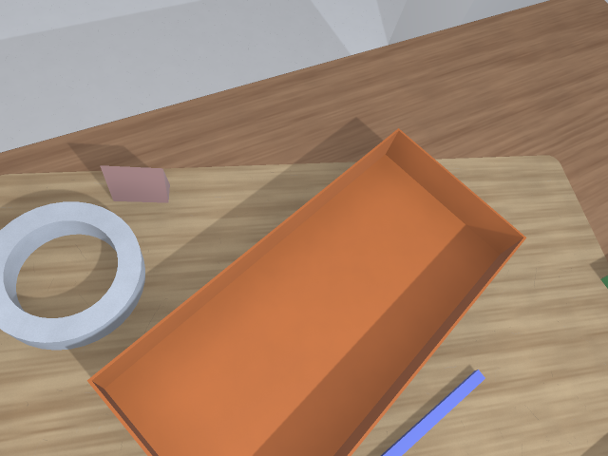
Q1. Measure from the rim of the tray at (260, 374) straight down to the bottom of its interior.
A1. 0.04 m.

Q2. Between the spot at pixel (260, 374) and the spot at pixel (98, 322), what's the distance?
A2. 0.12 m.

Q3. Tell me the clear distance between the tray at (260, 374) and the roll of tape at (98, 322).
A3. 0.03 m.

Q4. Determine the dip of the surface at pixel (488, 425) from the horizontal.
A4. 0°.

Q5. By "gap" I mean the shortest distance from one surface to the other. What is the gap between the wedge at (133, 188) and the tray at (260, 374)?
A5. 0.09 m.

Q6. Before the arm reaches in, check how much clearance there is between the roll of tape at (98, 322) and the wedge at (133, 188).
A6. 0.02 m.

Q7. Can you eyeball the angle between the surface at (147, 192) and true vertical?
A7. 0°.

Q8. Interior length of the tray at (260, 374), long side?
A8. 0.32 m.

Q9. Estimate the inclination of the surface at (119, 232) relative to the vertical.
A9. 90°.

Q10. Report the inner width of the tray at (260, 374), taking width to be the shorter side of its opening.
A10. 0.15 m.

